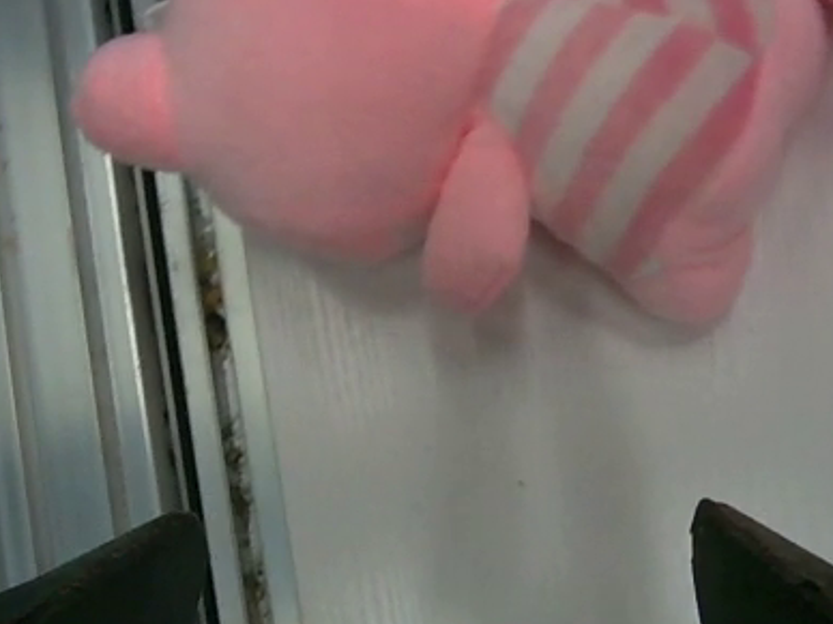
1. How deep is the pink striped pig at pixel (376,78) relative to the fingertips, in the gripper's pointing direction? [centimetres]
Roughly 11.4 cm ahead of the tips.
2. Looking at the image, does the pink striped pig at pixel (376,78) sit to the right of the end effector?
nope
